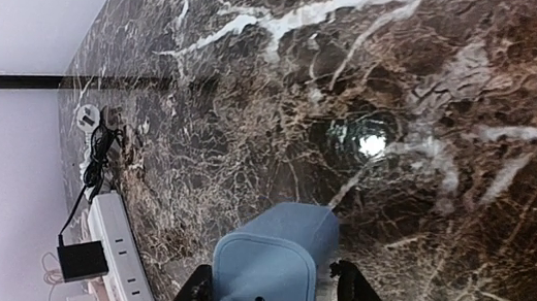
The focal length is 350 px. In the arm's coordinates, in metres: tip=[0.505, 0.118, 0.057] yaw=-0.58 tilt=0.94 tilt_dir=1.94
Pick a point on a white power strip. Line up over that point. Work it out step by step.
White power strip: pixel (129, 291)
Where the gripper would land: (275, 280)
Error right in the picture ≈ -0.236 m
Error up in the picture ≈ -0.119 m
Picture right, in the arm's axes = (cos(yaw), sin(yaw)) = (cos(-0.58), sin(-0.58)) = (0.836, -0.548)
Picture up, in the arm's axes = (-sin(yaw), cos(yaw)) = (0.548, 0.836)
Move = error right · picture right + error up · picture up = -0.236 · (0.836, -0.548) + (-0.119) · (0.548, 0.836) = (-0.263, 0.030) m
New position = tip + move = (0.505, 0.118) + (-0.263, 0.030) = (0.242, 0.148) m
Length of the move = √((-0.263)² + 0.030²) = 0.265 m
Already lined up (within 0.02 m)? 0.265 ≥ 0.02, so no
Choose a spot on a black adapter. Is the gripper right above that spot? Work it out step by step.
Black adapter: pixel (83, 262)
Where the gripper would land: (275, 280)
Error right in the picture ≈ -0.281 m
Error up in the picture ≈ -0.100 m, ignoring height (the point only appears above the landing spot because of the viewpoint)
Picture right, in the arm's axes = (cos(yaw), sin(yaw)) = (cos(-0.58), sin(-0.58)) = (0.836, -0.548)
Picture up, in the arm's axes = (-sin(yaw), cos(yaw)) = (0.548, 0.836)
Move = error right · picture right + error up · picture up = -0.281 · (0.836, -0.548) + (-0.100) · (0.548, 0.836) = (-0.290, 0.070) m
New position = tip + move = (0.505, 0.118) + (-0.290, 0.070) = (0.215, 0.188) m
Length of the move = √((-0.290)² + 0.070²) = 0.298 m
Lined up (within 0.02 m)? 0.298 ≥ 0.02, so no
